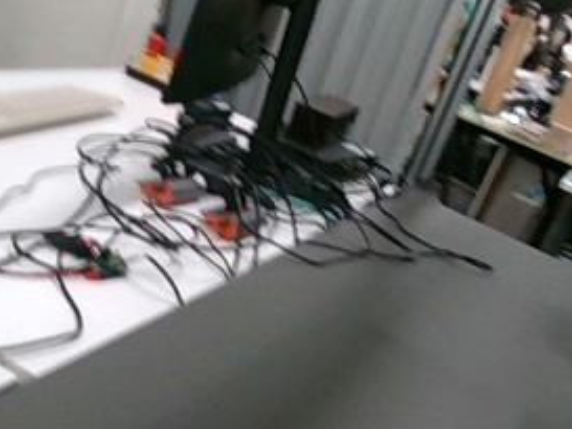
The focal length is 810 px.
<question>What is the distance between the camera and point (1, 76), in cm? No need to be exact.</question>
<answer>153 centimetres.</answer>
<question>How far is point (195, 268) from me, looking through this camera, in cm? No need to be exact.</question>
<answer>102 centimetres.</answer>
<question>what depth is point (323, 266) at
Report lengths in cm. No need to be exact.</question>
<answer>115 centimetres.</answer>
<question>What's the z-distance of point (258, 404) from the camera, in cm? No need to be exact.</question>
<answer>76 centimetres.</answer>
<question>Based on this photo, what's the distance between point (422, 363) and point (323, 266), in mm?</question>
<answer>240 millimetres.</answer>
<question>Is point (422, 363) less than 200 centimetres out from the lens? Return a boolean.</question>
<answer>True</answer>
